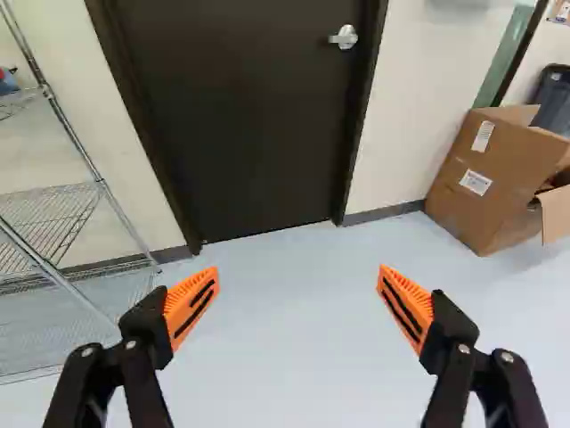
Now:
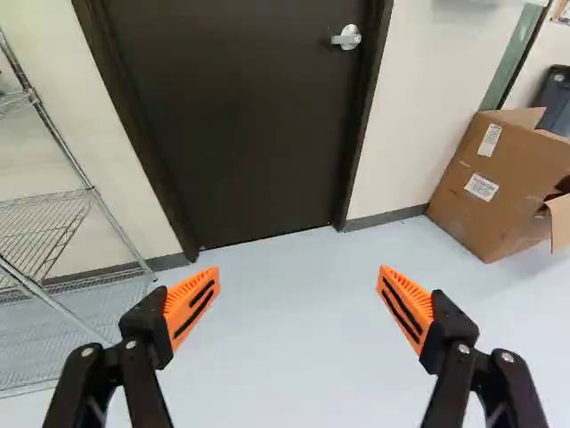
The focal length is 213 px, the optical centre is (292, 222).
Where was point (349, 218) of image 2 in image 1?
[348, 213]
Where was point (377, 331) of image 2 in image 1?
[373, 319]
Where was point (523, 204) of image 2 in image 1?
[515, 198]
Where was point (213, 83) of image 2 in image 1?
[217, 81]
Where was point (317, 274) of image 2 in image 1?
[316, 266]
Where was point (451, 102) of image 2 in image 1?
[446, 99]
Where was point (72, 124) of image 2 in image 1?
[84, 119]
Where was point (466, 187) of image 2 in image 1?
[460, 182]
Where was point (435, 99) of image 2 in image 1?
[431, 97]
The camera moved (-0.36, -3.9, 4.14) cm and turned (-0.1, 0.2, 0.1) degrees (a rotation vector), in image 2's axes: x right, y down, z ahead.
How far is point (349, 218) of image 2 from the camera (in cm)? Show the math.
Match in image 1: (348, 213)
Lens distortion: small
With the camera's turn undone = (348, 213) rotated by (0.1, -0.2, -0.1) degrees = (347, 213)
Parallax in y = 213 − 218 = -5 px, too small to triangulate
Depth ≈ 141.6 cm
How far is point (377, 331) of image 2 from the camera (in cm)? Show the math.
Match in image 1: (373, 319)
Lens distortion: small
With the camera's turn undone = (373, 319) rotated by (0.1, -0.2, -0.1) degrees = (372, 318)
Parallax in y = 318 − 331 = -13 px
Pixels from centre = 318 − 222 = 96 px
Depth = (focal length × move down − pixels from centre × move ahead) ÷ parallax = (213 × (-3.9) − 96 × 4.14) ÷ (-13) = (-830.7 − 397.44) ÷ (-13) = -1228.14 ÷ (-13) = 94.5 cm
